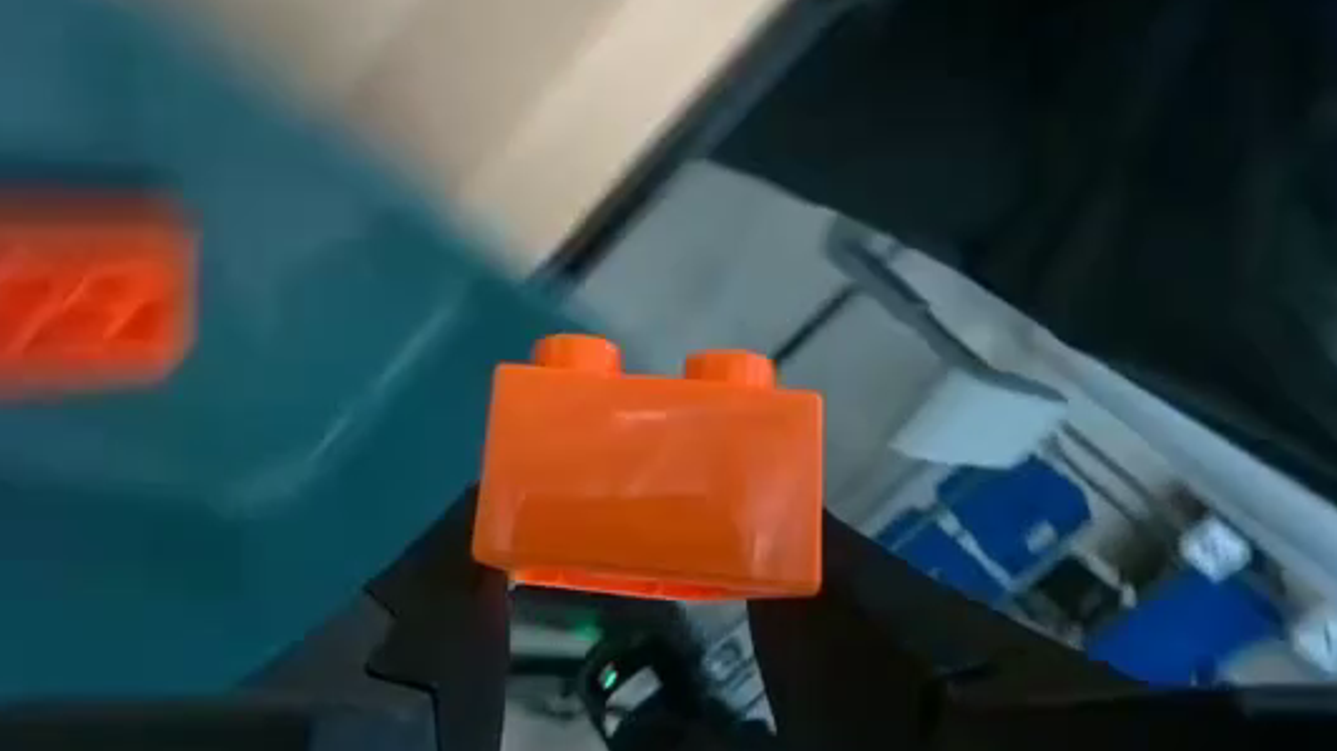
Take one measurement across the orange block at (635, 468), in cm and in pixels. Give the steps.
True size ~ 3.1 cm
Edge pixels: (487, 453), (819, 487)
Size in the image = sqrt((819 - 487)**2 + (487 - 453)**2) = 334 px
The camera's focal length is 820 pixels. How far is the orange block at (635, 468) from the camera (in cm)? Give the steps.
Depth = focal length * true size / size in the image = 820 * 3.1 / 334 = 7.6 cm
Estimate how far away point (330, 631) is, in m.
0.065
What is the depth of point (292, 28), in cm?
18.9
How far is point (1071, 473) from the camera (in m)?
1.537
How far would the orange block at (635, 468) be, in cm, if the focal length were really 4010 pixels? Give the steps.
Depth = focal length * true size / size in the image = 4010 * 3.1 / 334 = 37.2 cm
